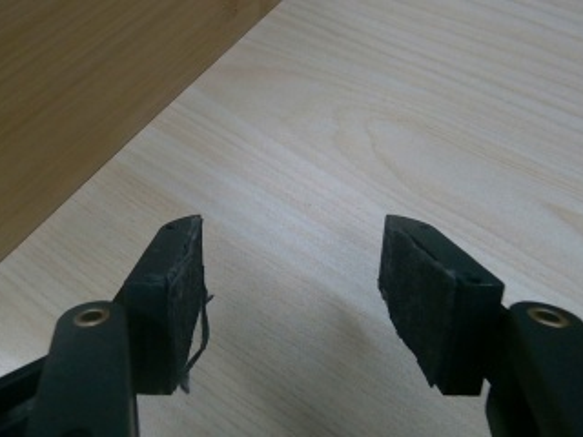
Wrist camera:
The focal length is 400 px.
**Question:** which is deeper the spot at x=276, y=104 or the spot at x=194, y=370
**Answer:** the spot at x=276, y=104

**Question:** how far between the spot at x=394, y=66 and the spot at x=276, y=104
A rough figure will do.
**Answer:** 58 mm

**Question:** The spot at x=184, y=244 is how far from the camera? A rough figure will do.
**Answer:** 81 mm

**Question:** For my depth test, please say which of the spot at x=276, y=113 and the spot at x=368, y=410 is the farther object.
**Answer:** the spot at x=276, y=113

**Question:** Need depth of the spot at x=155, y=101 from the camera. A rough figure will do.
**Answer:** 149 mm

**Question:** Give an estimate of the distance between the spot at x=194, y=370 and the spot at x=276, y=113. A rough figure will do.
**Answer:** 101 mm

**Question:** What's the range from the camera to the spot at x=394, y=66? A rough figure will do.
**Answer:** 178 mm

